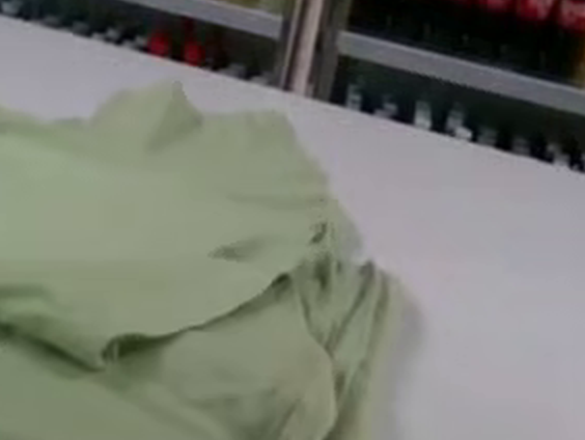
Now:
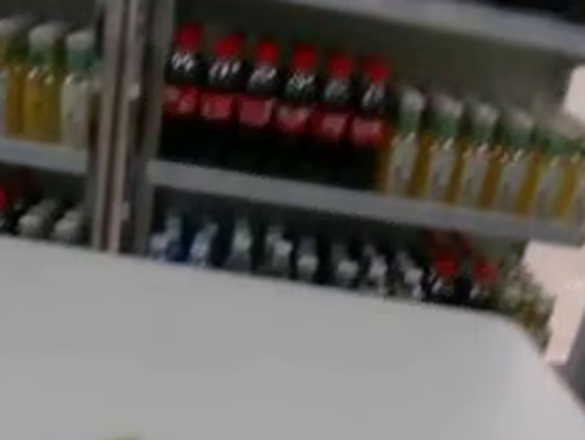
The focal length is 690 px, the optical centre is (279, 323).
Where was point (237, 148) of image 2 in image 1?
[432, 23]
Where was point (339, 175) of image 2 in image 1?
[536, 61]
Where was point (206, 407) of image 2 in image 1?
[399, 236]
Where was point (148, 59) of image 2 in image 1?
out of view
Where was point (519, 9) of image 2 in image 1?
out of view
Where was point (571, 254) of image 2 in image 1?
out of view
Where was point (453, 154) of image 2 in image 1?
out of view
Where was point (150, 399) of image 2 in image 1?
[349, 221]
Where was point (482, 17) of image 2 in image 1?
out of view
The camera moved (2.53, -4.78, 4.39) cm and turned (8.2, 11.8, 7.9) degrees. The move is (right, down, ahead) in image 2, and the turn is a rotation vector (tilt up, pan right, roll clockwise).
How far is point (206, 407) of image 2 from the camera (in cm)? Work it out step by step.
Match in image 1: (399, 236)
Lens distortion: small
With the camera's turn undone = (399, 236) rotated by (-8.2, -11.8, -7.9) degrees = (249, 330)
Shift in y = 330 − 407 = -77 px
Pixels from centre = 330 − 323 = 7 px
Depth = (focal length × move down − pixels from centre × move ahead) / shift = (690 × (-4.78) − 7 × 4.39) / (-77) = (-3298.2 − 30.73) / (-77) = -3328.93 / (-77) = 43.2 cm
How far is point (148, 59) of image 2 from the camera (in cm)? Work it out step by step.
Match in image 1: out of view, so can't triangulate
Depth ≈ 121.8 cm
